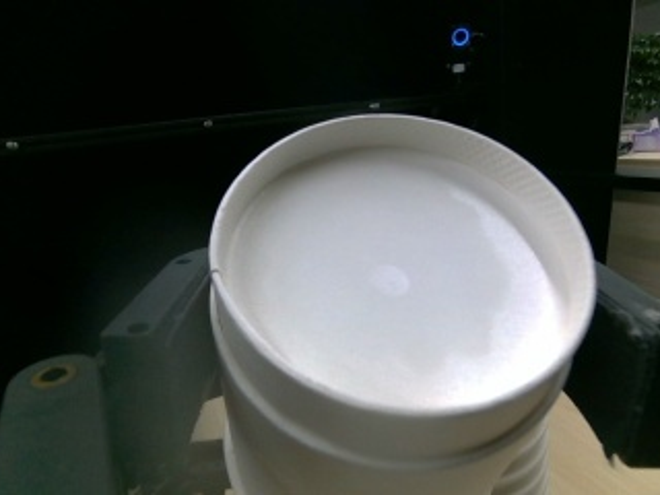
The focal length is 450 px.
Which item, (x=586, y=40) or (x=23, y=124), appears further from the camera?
(x=586, y=40)

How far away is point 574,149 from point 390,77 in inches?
24.19

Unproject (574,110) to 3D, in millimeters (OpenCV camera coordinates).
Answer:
(730, -410, 1320)

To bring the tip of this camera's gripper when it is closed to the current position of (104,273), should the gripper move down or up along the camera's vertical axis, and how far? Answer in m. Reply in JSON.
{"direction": "down", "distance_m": 0.062}

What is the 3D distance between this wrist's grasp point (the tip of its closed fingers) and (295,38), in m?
1.346

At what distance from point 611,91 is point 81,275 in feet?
5.029

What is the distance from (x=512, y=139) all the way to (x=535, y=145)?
7.8 centimetres

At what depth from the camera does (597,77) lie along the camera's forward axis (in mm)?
1257

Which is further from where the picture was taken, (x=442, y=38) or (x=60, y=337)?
(x=442, y=38)

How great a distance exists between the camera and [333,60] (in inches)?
53.70

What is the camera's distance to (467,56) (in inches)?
60.39

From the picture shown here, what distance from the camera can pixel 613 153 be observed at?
129.3cm

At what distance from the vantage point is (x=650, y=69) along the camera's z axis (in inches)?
152.49

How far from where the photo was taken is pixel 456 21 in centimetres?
151.1

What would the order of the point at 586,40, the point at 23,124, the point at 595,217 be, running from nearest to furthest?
the point at 23,124
the point at 586,40
the point at 595,217

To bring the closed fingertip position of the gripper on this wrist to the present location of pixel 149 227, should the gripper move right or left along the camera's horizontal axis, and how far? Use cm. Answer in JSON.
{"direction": "left", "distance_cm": 49.7}

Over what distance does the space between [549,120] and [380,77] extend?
0.546m

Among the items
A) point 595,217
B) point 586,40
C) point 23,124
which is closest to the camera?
point 23,124

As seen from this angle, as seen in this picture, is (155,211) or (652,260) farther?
(652,260)

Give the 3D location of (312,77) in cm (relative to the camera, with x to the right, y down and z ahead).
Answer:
(-5.3, -51.1, 134.5)

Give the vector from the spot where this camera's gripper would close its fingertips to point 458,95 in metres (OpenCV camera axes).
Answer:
(0.437, -0.533, 1.434)

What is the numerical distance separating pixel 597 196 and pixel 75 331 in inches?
63.06

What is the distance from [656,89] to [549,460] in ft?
15.370

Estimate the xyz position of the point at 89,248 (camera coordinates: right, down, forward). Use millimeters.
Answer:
(-622, 3, 1166)

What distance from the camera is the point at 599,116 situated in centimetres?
128.5

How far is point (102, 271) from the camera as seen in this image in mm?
1188

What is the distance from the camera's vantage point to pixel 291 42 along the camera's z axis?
1300 millimetres
